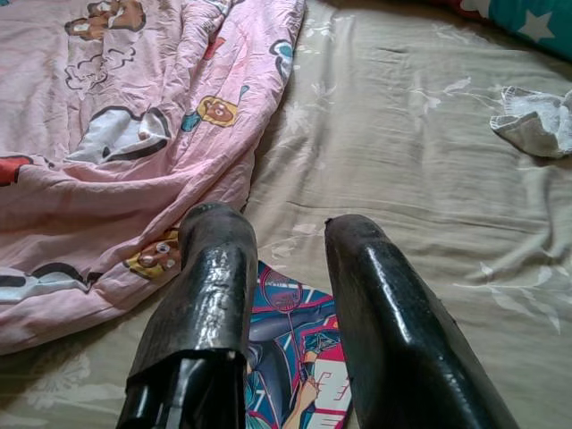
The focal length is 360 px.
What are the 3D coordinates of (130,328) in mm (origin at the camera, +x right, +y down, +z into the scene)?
(-154, 122, 369)

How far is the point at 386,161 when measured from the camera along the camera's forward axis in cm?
53.3

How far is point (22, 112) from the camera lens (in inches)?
22.75

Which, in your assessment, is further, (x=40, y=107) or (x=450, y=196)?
(x=40, y=107)

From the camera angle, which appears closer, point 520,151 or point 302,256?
point 302,256

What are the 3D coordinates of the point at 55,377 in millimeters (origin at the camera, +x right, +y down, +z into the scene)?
(-211, 158, 337)

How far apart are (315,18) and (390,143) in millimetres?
441

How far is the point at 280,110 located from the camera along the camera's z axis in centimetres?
58.7

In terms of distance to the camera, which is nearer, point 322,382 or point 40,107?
point 322,382

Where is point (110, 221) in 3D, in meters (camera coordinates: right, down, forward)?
(-0.199, 0.013, 0.417)

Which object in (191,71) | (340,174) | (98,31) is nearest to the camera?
(340,174)

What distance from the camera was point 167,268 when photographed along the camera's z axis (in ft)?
1.294

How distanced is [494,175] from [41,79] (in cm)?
77.0

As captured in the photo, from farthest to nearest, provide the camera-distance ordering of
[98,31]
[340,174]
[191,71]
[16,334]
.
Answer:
1. [98,31]
2. [191,71]
3. [340,174]
4. [16,334]

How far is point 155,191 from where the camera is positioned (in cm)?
42.8

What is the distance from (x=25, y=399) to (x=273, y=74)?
0.529 metres

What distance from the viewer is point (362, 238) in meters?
0.081

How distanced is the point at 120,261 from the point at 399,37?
710mm

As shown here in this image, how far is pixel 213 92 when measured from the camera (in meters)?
0.609

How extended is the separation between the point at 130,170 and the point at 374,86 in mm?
454

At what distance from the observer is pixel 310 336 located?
1.165 ft

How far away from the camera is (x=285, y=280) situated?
39.4 cm

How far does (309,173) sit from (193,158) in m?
0.166
